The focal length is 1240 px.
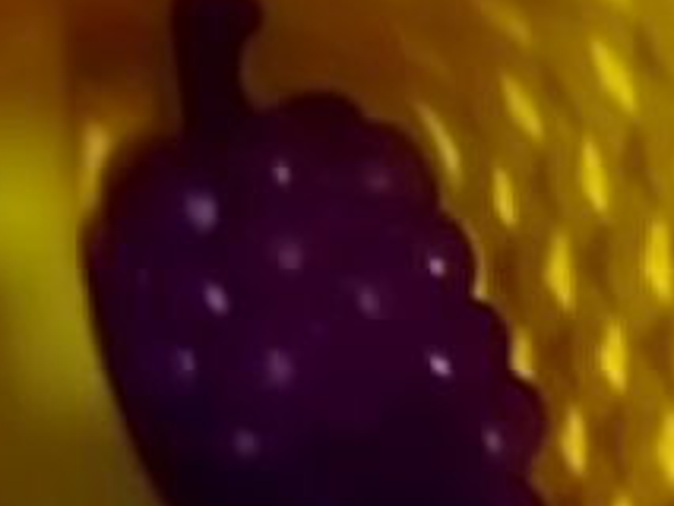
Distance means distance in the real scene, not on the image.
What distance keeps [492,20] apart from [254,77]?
0.138ft

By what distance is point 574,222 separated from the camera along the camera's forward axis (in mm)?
204

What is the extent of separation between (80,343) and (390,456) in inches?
1.96

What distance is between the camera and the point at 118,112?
194 mm

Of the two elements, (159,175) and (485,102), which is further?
(485,102)

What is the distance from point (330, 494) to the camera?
184mm

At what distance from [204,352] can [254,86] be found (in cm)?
5.2

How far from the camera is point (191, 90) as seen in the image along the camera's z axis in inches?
7.40

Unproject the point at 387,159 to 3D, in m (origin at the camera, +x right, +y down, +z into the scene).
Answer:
(0.008, -0.014, 0.186)

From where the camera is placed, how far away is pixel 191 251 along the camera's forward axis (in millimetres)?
181

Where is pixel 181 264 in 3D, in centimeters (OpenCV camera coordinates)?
(-2.3, 0.2, 18.2)

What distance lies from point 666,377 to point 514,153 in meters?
0.046

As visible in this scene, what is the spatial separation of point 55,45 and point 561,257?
0.296 feet

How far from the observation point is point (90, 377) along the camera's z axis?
7.18 inches

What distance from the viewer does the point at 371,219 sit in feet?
0.599

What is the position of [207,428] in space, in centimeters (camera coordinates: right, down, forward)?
(-1.9, 2.6, 18.3)

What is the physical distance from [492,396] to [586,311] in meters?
0.026

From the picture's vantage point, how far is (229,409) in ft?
0.597

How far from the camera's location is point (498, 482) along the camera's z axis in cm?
19.1
